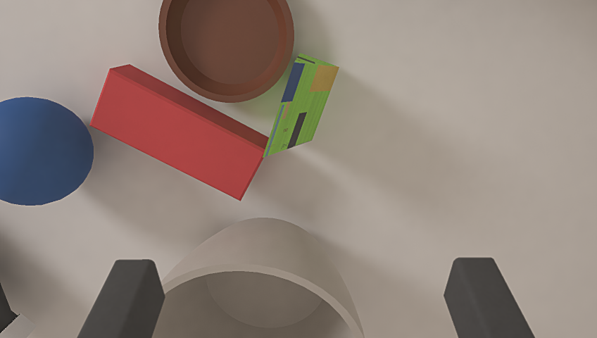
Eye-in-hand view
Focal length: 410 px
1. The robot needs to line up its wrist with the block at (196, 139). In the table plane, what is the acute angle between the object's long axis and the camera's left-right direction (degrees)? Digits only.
28
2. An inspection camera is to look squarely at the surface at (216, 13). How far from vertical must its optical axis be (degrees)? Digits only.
0
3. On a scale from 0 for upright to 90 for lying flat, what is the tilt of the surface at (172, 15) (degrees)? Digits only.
28
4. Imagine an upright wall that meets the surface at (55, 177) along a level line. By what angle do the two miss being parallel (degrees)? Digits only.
39
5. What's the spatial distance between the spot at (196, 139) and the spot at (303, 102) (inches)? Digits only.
2.4
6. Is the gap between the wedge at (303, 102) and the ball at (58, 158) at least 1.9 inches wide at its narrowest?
Yes.
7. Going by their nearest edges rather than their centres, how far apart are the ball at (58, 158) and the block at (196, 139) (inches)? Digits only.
0.2
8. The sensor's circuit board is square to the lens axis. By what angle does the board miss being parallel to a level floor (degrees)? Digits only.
20
